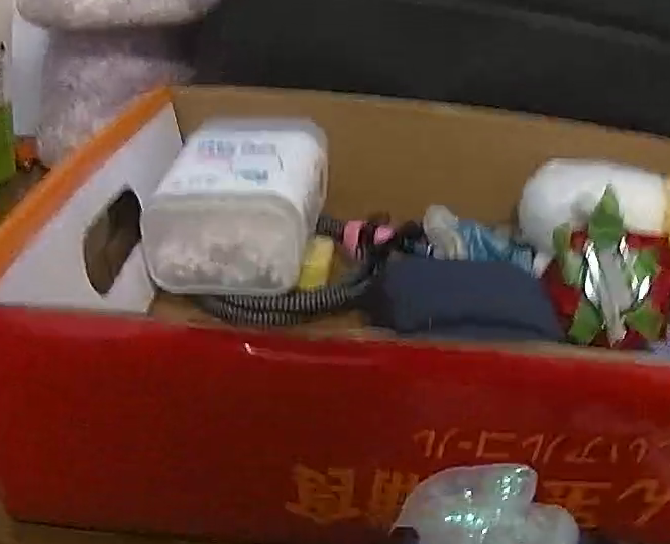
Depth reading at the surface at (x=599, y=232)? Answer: I'd say 29.9 centimetres.
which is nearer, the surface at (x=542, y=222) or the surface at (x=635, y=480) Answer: The surface at (x=635, y=480), I think.
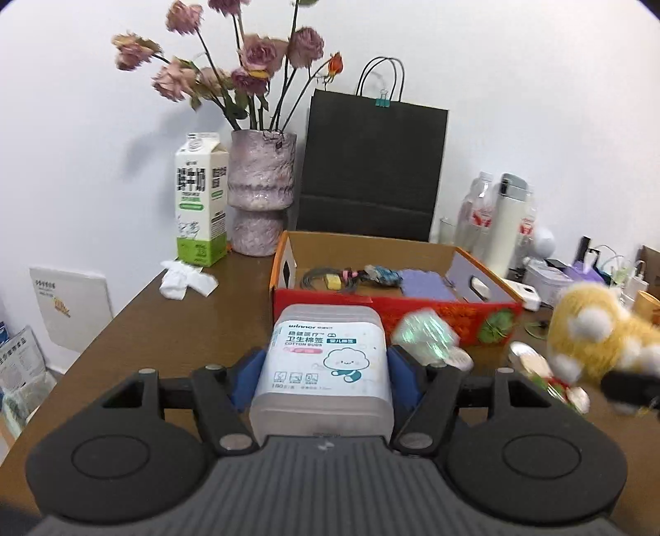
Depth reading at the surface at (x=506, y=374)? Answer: I'd say 8.6 centimetres.
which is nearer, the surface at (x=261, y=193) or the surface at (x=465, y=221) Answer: The surface at (x=261, y=193), I think.
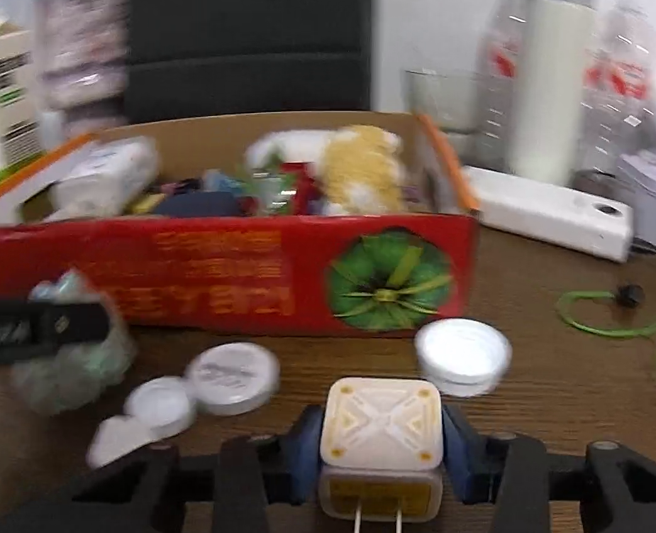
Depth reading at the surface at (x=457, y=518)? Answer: I'd say 13.5 centimetres.
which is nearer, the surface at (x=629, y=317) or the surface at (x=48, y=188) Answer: The surface at (x=629, y=317), I think.
